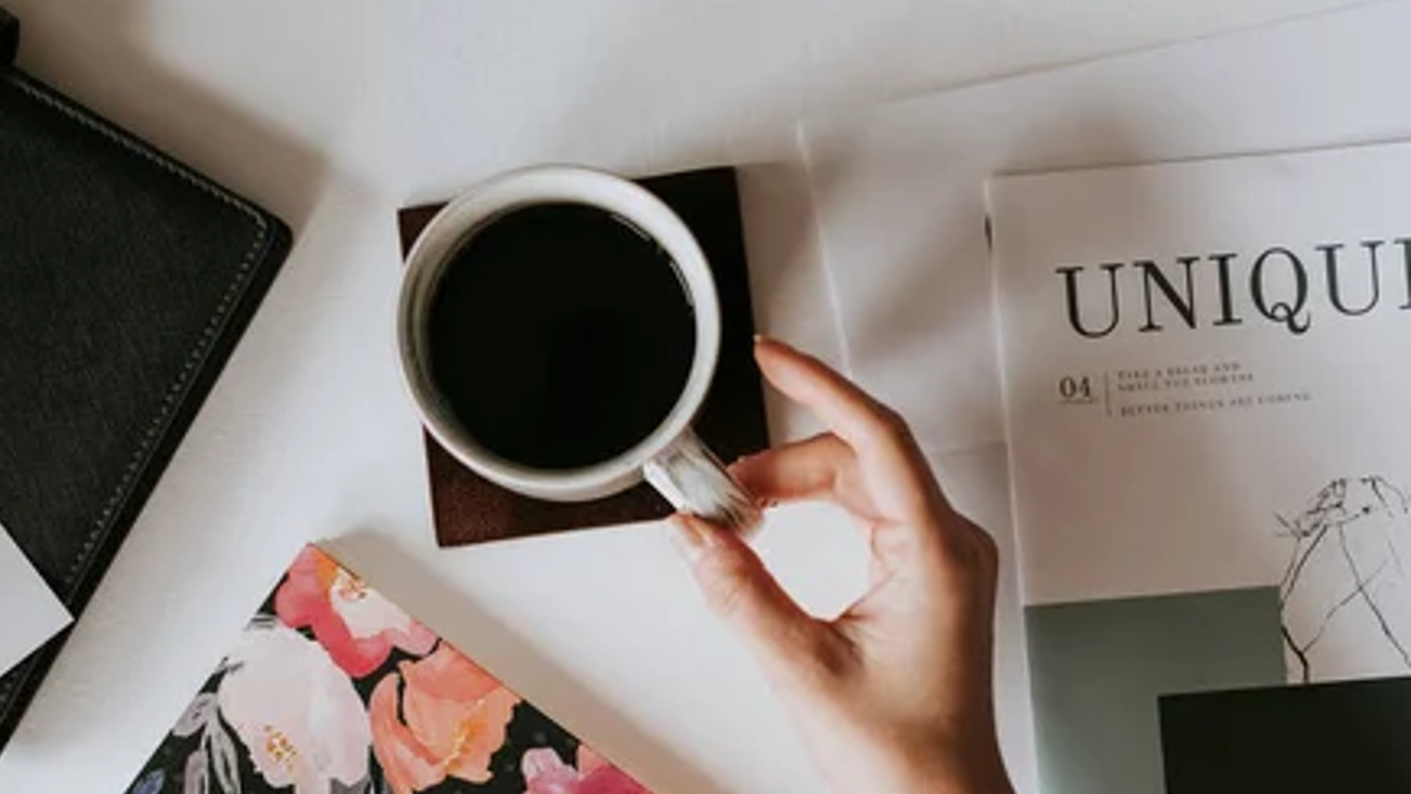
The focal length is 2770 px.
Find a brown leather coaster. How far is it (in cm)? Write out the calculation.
Position in the image: (716, 421)
Edge pixels: (447, 548), (746, 229)
Size in pixels = √((746 - 447)² + (548 - 229)²) = 437 px
Actual size ≈ 12.4 cm
Distance = focal length · actual size / size in pixels = 2770 · 12.4 / 437 = 78.6 cm
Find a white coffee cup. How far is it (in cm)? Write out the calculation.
Position in the image: (674, 431)
Edge pixels: (460, 196), (733, 525)
Size in pixels = √((733 - 460)² + (525 - 196)²) = 428 px
Actual size ≈ 11.4 cm
Distance = focal length · actual size / size in pixels = 2770 · 11.4 / 428 = 73.8 cm
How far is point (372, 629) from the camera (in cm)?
81.2
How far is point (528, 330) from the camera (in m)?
0.76
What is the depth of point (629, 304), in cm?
75.4
